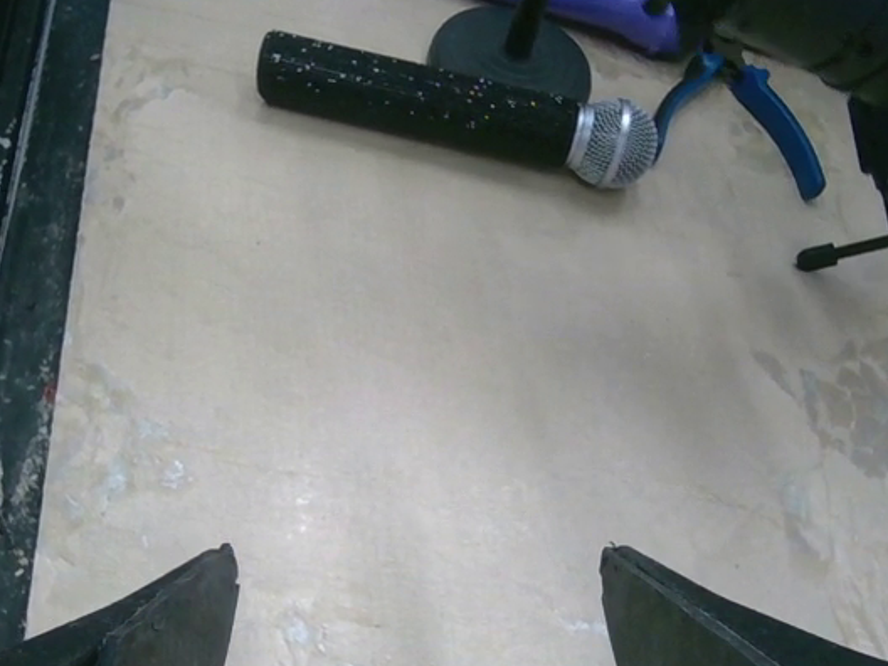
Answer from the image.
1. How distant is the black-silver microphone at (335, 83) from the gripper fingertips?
about 0.338m
